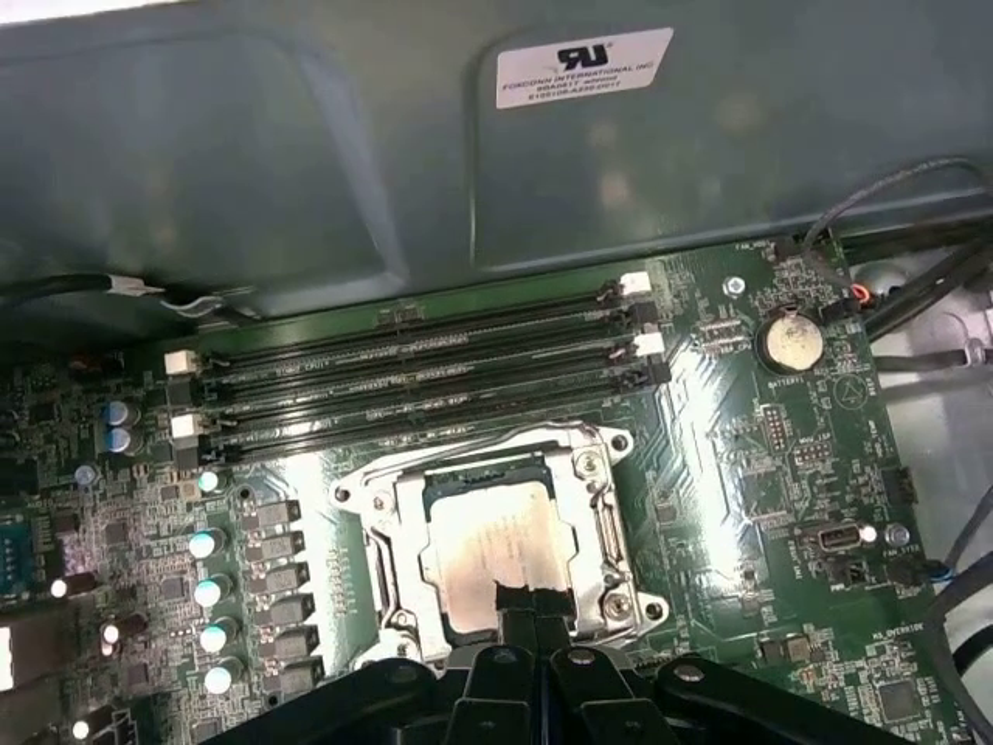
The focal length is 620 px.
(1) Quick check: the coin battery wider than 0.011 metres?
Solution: Yes.
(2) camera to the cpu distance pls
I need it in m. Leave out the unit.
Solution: 0.20
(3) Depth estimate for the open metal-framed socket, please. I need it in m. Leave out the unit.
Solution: 0.21
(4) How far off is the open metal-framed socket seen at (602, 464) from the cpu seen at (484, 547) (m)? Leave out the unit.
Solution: 0.05
